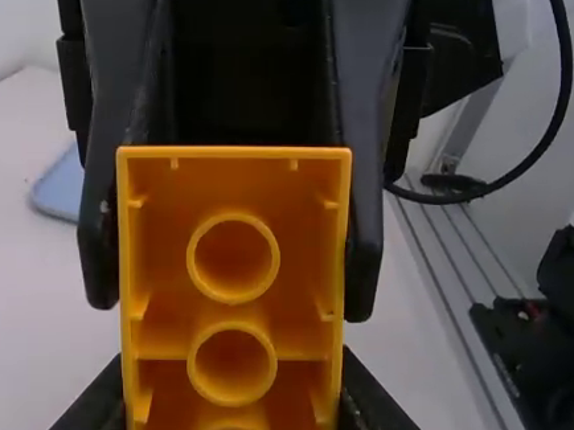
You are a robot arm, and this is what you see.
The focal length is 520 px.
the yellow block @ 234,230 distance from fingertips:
3.3 centimeters
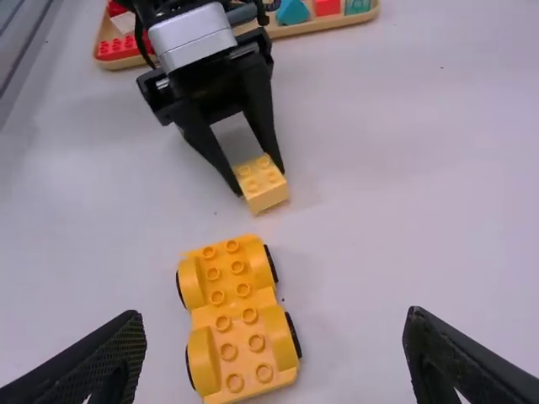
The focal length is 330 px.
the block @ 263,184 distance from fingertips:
15.6 centimeters
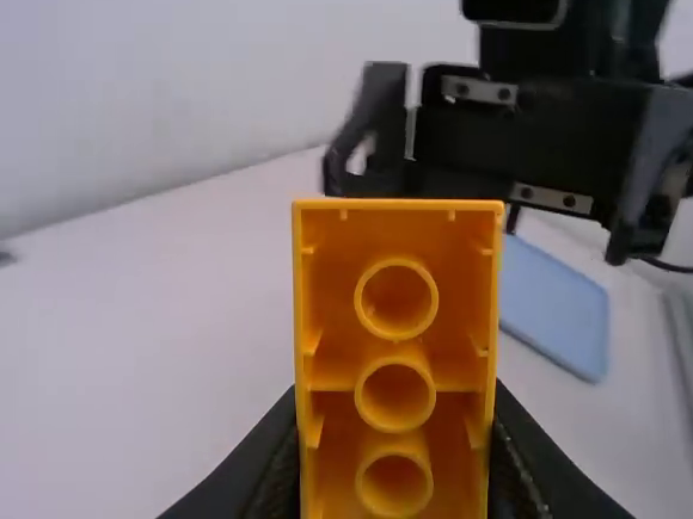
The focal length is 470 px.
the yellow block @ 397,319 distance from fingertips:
2.6 centimeters
